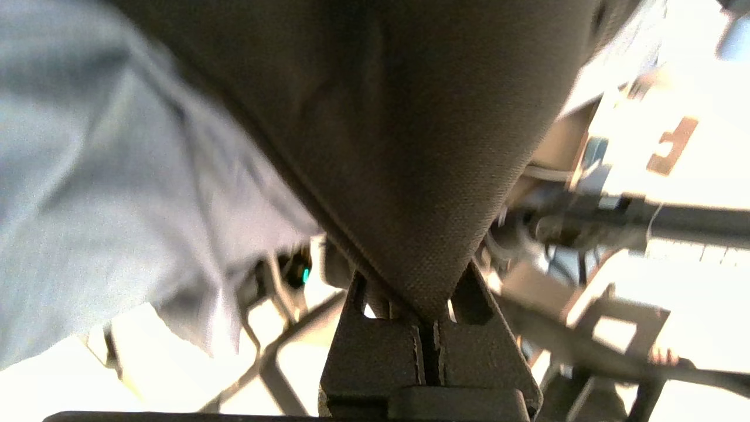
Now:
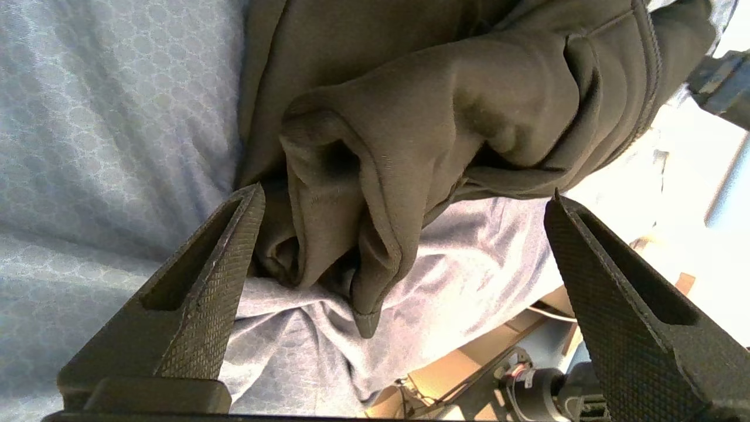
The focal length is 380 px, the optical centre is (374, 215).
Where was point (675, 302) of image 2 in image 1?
on the gripper
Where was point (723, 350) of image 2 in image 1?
on the gripper
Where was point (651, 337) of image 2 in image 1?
on the gripper
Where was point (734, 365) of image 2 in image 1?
on the gripper
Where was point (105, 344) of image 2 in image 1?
on the gripper
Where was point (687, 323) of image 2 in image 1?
on the gripper
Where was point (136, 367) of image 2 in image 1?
on the gripper
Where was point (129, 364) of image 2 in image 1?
on the gripper
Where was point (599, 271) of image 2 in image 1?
on the gripper
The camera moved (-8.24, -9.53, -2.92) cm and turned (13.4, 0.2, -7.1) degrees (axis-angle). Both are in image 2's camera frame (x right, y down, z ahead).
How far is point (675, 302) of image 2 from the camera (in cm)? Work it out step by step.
Match in image 1: it moves with the camera, so can't triangulate
Estimated depth ~ 8.0 cm
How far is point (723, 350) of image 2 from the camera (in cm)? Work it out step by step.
Match in image 1: it moves with the camera, so can't triangulate
Estimated depth ~ 6.9 cm
